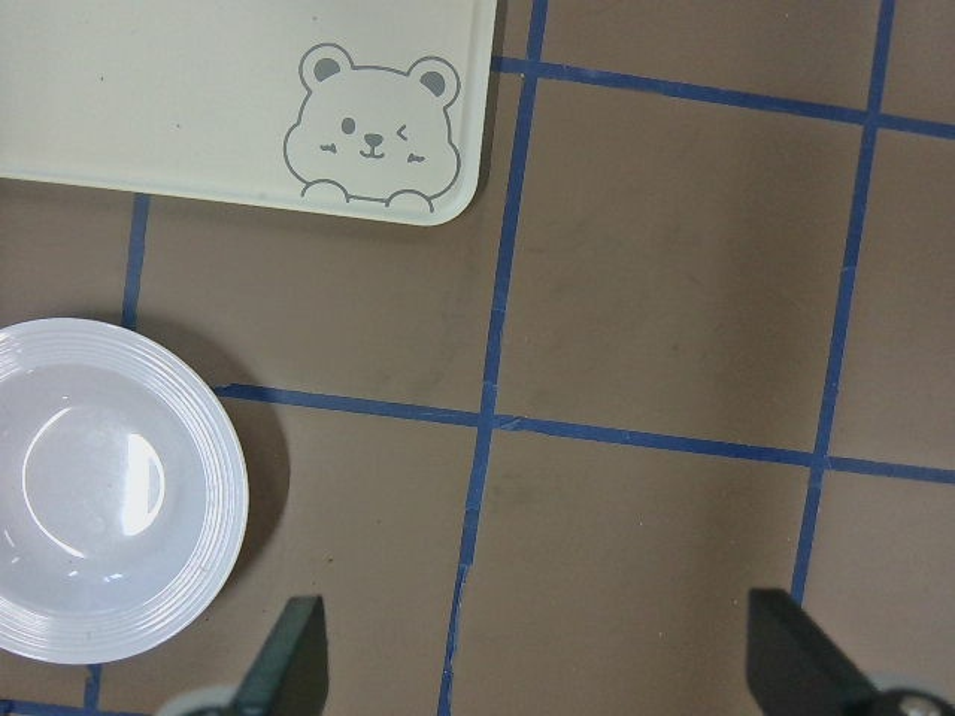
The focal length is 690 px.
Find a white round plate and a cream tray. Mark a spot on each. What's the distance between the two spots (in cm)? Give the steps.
White round plate: pixel (105, 494), depth ≈ 46.6 cm
Cream tray: pixel (226, 90), depth ≈ 45.5 cm
Difference across the image ≈ 28.3 cm
Depth difference = 46.6 − 45.5 = 1.1 cm
Distance = √(difference across the image² + depth difference²) = √(28.3² + 1.1²) = 28.3 cm
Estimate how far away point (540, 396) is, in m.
0.480
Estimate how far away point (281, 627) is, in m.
0.131
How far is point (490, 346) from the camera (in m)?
0.476
